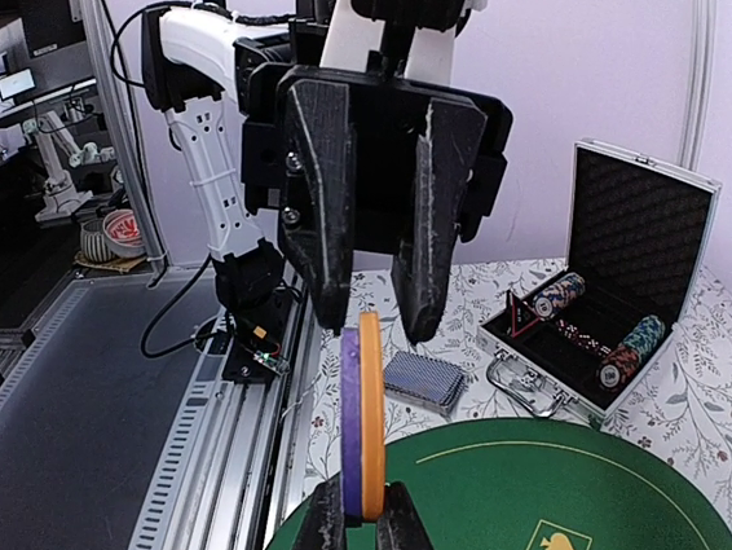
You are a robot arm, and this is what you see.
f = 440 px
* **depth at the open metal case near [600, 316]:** 58 centimeters.
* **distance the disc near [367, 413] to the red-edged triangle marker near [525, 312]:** 55 centimeters.
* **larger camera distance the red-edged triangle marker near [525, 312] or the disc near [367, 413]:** The red-edged triangle marker.
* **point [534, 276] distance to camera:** 69 centimeters.
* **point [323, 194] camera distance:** 11 centimeters.
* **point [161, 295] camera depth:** 73 centimeters.
